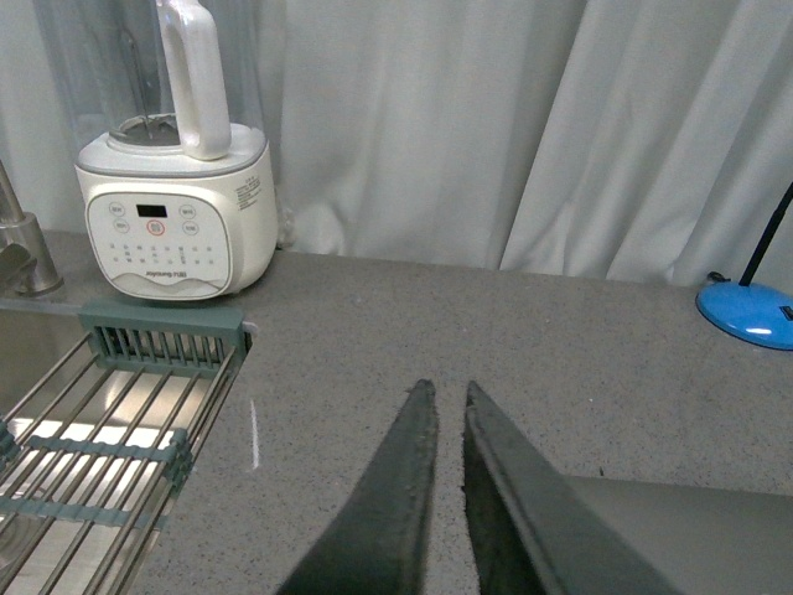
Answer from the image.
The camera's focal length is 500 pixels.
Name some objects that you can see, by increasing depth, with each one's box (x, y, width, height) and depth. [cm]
metal sink: [0, 309, 235, 285], 48.2 cm
white blender: [37, 0, 241, 301], 52.5 cm
metal faucet: [0, 160, 63, 136], 57.4 cm
white curtain: [0, 0, 793, 284], 63.5 cm
blue round lamp base: [696, 281, 97, 70], 63.6 cm

